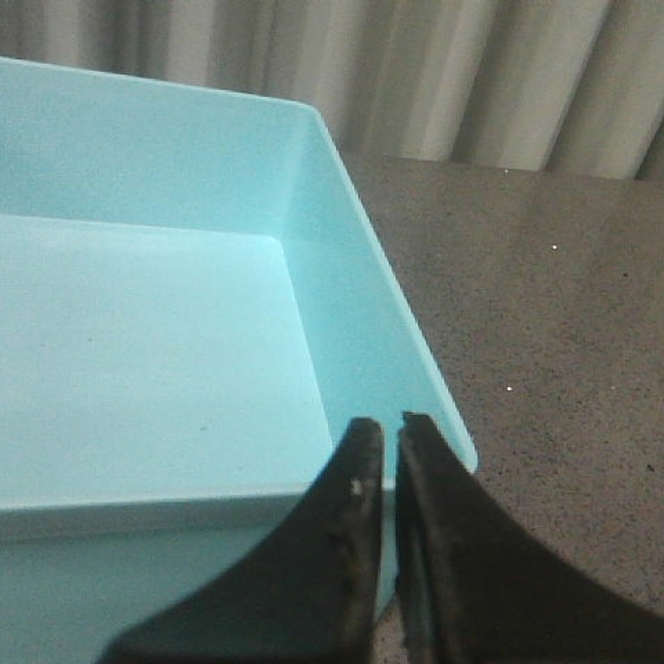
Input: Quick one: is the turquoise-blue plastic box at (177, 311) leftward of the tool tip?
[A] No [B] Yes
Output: B
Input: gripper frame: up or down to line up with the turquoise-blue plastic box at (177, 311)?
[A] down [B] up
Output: A
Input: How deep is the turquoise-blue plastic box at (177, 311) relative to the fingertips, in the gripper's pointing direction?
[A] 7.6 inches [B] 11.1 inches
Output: B
